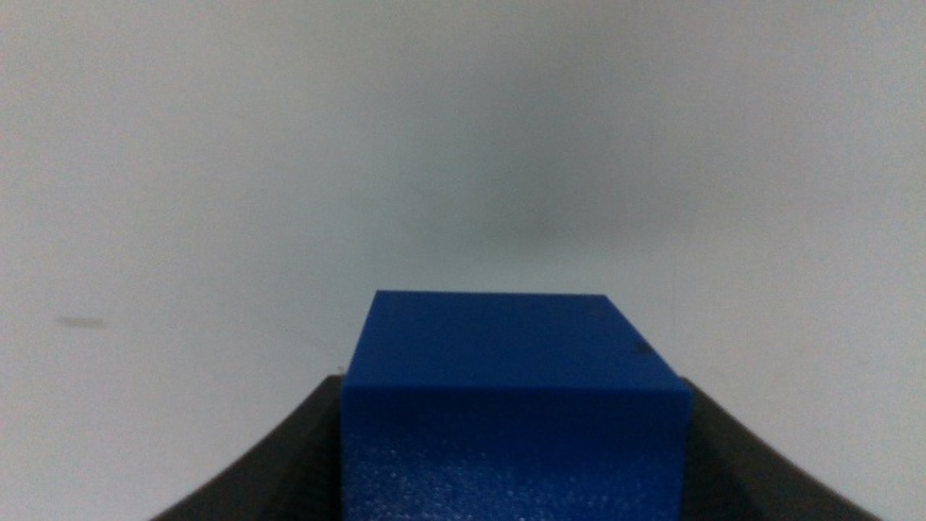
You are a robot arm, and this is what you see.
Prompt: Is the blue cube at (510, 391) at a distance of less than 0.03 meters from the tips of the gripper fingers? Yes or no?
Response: yes

